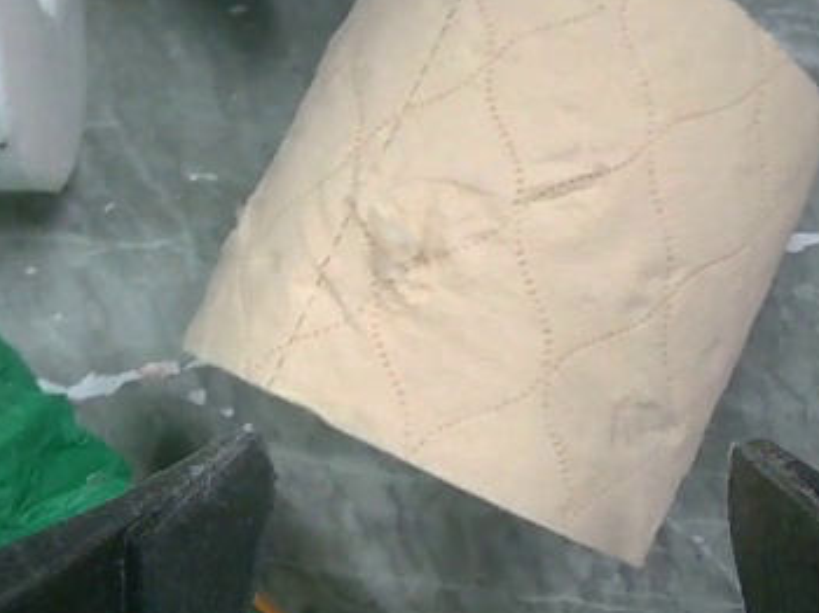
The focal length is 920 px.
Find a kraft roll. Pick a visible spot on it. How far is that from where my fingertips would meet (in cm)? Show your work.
Where the fingertips would meet: at (515, 446), depth ≈ 14.9 cm
Kraft roll: at (504, 249), depth ≈ 16.4 cm
Forward = object depth - fingertip depth = 16.4 - 14.9 = 1.5 cm
Right of the fingertips ≈ -0.2 cm
Down from the fingertips ≈ -3.3 cm
Straight-line distance = √(forward² + right² + down²) = √(1.5² + (-0.2)² + (-3.3)²) = 3.6 cm
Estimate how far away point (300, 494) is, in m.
0.25
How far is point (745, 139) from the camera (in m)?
0.18
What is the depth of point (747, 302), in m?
0.19
